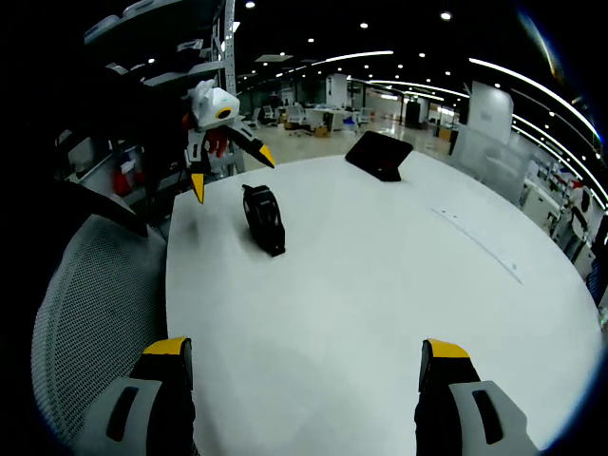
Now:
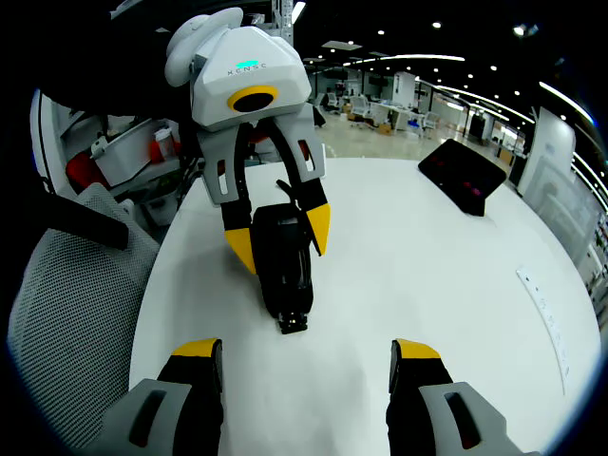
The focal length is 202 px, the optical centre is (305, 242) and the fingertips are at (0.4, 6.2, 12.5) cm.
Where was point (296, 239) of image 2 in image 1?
[269, 198]
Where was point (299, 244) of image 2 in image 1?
[272, 200]
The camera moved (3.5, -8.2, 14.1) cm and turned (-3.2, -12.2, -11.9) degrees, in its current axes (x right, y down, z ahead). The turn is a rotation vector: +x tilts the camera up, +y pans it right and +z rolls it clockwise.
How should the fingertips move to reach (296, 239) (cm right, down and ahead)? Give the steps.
Same point in image 1: (269, 198)
Lens distortion: small
Without the rotation = (269, 198) rotated by (3.2, 12.2, 11.9) degrees = (323, 184)
Disparity in y = 184 - 239 = -55 px
Pixels from centre = 184 - 242 = -58 px
Depth = (focal length × move down - pixels from centre × move ahead) / disparity = (202 × (-8.2) - (-58) × 14.1) / (-55) = (-1656.4 - (-817.8)) / (-55) = -838.6 / (-55) = 15.2 cm
Right of the camera = (x - centre x) × depth / focal length = (296 - 305) × 15.2 / 202 = -0.7 cm
Down from the camera = (y - centre y) × depth / focal length = (239 - 242) × 15.2 / 202 = -0.2 cm
From the fingertips = (right, down, depth) - fingertips = (-0.7, -0.2, 15.2) - (0.4, 6.2, 12.5) = (-1.1, -6.4, 2.7) cm
Between the fingers? no
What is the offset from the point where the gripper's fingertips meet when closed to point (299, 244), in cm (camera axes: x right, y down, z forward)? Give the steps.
Same point in image 1: (272, 200)
Lens distortion: small
Without the rotation = (272, 200) rotated by (3.2, 12.2, 11.9) degrees = (325, 187)
Disparity in y = 187 - 244 = -57 px
Pixels from centre = 187 - 242 = -55 px
Depth = (focal length × move down - pixels from centre × move ahead) / disparity = (202 × (-8.2) - (-55) × 14.1) / (-57) = (-1656.4 - (-775.5)) / (-57) = -880.9 / (-57) = 15.5 cm
Right of the camera = (x - centre x) × depth / focal length = (299 - 305) × 15.5 / 202 = -0.5 cm
Down from the camera = (y - centre y) × depth / focal length = (244 - 242) × 15.5 / 202 = 0.2 cm
From the fingertips = (right, down, depth) - fingertips = (-0.5, 0.2, 15.5) - (0.4, 6.2, 12.5) = (-0.9, -6.0, 3.0) cm
Between the fingers? no
